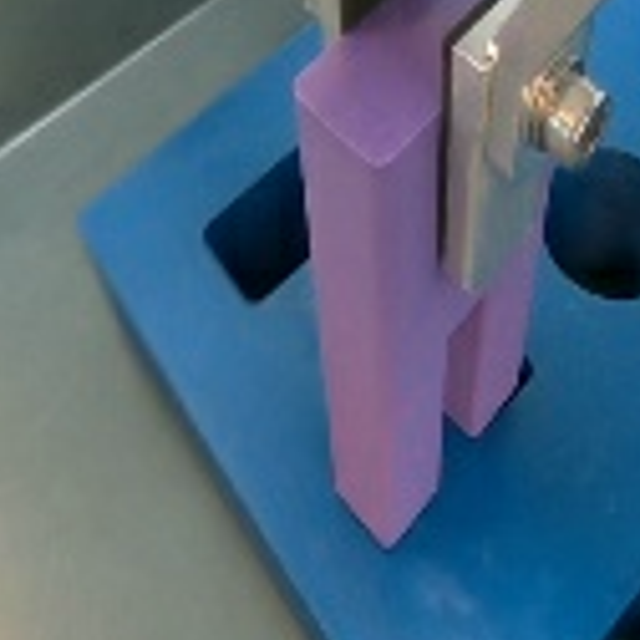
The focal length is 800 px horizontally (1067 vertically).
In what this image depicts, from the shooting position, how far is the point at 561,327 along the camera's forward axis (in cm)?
22.0

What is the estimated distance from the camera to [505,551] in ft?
0.642

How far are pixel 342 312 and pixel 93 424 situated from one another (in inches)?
5.92

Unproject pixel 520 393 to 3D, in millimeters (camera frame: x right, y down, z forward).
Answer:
(55, 15, 214)

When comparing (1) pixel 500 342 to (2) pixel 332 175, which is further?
(1) pixel 500 342

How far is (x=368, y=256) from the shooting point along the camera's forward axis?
0.138 metres

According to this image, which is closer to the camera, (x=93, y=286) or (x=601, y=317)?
(x=601, y=317)

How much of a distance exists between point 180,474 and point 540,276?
0.128 m

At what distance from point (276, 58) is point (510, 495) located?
13.9 centimetres

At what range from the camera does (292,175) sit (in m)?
0.262

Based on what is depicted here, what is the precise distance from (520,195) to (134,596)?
0.546ft

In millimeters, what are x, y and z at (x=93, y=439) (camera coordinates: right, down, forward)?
(-77, 31, 277)

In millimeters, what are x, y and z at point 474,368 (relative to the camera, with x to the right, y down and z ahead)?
(38, 9, 192)

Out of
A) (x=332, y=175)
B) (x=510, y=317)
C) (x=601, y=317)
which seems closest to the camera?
(x=332, y=175)

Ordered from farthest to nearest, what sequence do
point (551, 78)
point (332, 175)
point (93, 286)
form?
point (93, 286)
point (332, 175)
point (551, 78)

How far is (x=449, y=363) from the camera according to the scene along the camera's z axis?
20.0 cm

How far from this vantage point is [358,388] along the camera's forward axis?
0.552 ft

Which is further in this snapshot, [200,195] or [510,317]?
[200,195]

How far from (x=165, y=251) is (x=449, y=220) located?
12.4 centimetres

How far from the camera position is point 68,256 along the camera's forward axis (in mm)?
310

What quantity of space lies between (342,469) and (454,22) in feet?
0.301

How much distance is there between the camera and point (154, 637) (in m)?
0.247

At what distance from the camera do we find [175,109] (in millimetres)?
337
